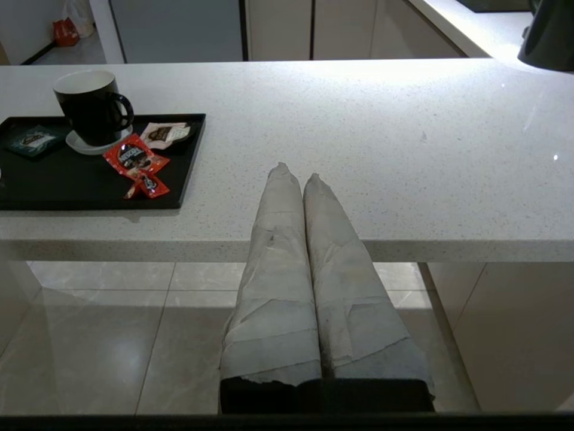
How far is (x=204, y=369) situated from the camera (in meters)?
1.226

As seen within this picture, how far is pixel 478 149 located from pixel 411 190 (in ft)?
0.556

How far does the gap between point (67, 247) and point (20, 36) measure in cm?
388.0

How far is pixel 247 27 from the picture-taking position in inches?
78.97

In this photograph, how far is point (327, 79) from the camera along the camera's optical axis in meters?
0.819

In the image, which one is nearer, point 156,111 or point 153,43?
point 156,111

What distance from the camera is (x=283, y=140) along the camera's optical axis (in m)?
0.625

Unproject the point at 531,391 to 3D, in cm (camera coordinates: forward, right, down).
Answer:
(93.2, 57.8, 41.7)

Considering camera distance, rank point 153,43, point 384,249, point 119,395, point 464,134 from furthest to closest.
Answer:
point 153,43 > point 119,395 > point 464,134 > point 384,249

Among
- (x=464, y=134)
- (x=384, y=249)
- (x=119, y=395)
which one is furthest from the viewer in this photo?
(x=119, y=395)

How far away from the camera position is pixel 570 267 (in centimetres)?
80.5

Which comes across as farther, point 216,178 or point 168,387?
point 168,387

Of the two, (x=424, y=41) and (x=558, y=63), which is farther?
(x=424, y=41)

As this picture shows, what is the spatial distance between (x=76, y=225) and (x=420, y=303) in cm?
125.7

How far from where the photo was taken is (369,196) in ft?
1.697

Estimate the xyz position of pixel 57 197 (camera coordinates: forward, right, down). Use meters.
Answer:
(0.506, -0.312, -0.025)

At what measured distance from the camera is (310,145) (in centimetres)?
61.5

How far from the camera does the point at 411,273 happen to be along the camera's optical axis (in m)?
1.529

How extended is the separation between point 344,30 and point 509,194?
5.830 ft

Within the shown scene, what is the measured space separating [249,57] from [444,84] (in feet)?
5.005

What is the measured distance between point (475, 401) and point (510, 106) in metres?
0.901

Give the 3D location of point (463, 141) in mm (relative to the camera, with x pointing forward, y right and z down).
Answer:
(630, 281, -118)

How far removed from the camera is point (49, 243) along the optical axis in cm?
44.8
